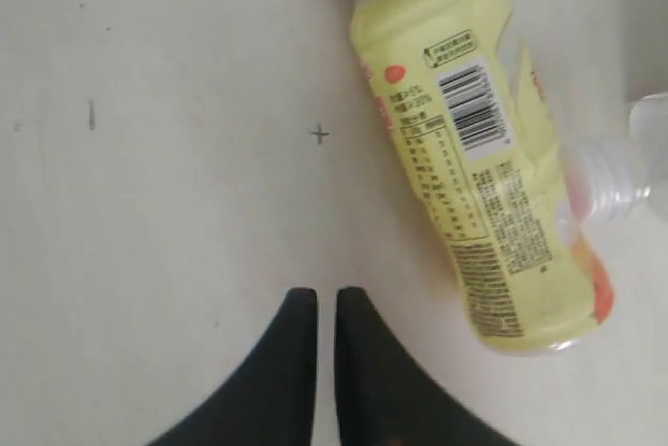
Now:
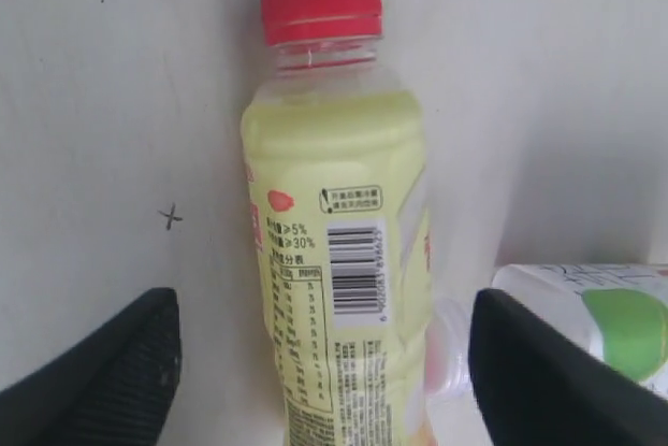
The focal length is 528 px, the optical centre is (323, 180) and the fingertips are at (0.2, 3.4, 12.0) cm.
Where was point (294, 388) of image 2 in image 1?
[452, 229]
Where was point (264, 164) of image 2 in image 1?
[375, 51]
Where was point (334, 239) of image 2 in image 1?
[446, 87]
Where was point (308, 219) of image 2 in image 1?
[421, 79]
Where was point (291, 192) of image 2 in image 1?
[401, 62]
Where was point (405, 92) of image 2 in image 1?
out of view
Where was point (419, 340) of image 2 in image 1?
[550, 159]
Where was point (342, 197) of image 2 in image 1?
[442, 50]
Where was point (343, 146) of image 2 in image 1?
[430, 7]
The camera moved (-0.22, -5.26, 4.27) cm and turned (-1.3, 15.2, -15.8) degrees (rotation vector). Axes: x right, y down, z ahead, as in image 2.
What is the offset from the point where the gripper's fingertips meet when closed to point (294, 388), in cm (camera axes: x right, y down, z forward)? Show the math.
In image 1: (452, 229)
Lens distortion: small
With the camera's turn undone = (452, 229) rotated by (1.3, -15.2, 15.8) degrees = (295, 229)
Disparity in y = 229 - 388 = -159 px
Pixels from centre = 229 - 180 = 49 px
Depth = (focal length * move down - pixels from centre * move ahead) / disparity = (528 * (-5.26) - 49 * 4.27) / (-159) = (-2777.28 - 209.23) / (-159) = -2986.51 / (-159) = 18.8 cm
Right of the camera = (x - centre x) * depth / focal length = (294 - 323) * 18.8 / 528 = -1.0 cm
Down from the camera = (y - centre y) * depth / focal length = (388 - 180) * 18.8 / 528 = 7.4 cm
From the fingertips = (right, down, depth) - fingertips = (-1.0, 7.4, 18.8) - (0.2, 3.4, 12.0) = (-1.2, 4.0, 6.8) cm
Between the fingers? no
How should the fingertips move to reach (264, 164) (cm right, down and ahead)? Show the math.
In image 1: (375, 51)
Lens distortion: small
With the camera's turn undone = (375, 51) rotated by (1.3, -15.2, 15.8) degrees = (271, 38)
Disparity in y = 38 - 164 = -126 px
Pixels from centre = 38 - 180 = -142 px
Depth = (focal length * move down - pixels from centre * move ahead) / disparity = (528 * (-5.26) - (-142) * 4.27) / (-126) = (-2777.28 - (-606.34)) / (-126) = -2170.94 / (-126) = 17.2 cm
Right of the camera = (x - centre x) * depth / focal length = (264 - 323) * 17.2 / 528 = -1.9 cm
Down from the camera = (y - centre y) * depth / focal length = (164 - 180) * 17.2 / 528 = -0.5 cm
From the fingertips = (right, down, depth) - fingertips = (-1.9, -0.5, 17.2) - (0.2, 3.4, 12.0) = (-2.1, -3.9, 5.2) cm
Between the fingers? no
